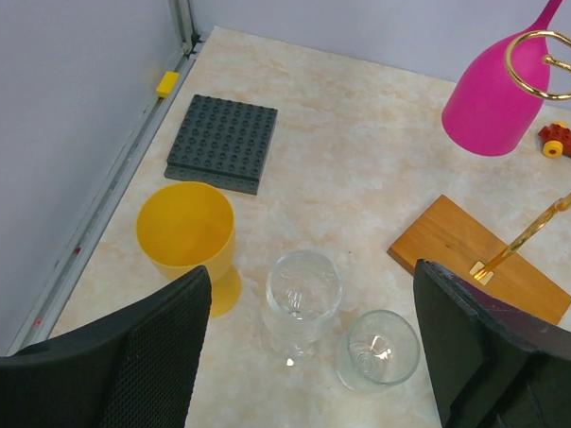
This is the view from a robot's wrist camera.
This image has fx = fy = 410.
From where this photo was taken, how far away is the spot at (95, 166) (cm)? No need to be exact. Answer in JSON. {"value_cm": 59}
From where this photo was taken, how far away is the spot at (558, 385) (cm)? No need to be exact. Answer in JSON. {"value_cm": 6}
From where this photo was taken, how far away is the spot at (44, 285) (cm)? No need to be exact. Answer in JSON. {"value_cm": 52}
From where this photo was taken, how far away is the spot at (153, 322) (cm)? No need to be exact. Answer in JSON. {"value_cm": 10}
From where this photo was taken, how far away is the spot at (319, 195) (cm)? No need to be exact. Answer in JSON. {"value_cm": 57}
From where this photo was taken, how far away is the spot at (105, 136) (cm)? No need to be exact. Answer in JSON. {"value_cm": 59}
